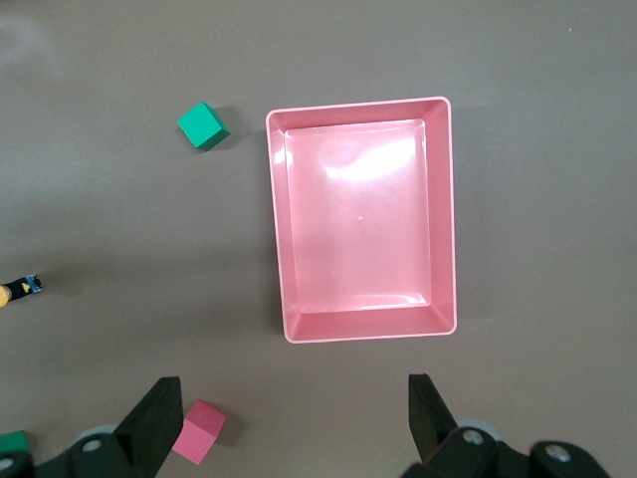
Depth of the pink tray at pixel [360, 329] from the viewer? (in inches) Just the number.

22.4

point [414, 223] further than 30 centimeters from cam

yes

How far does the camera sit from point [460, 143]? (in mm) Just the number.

594

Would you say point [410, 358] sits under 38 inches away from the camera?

yes

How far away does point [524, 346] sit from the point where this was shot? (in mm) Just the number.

634

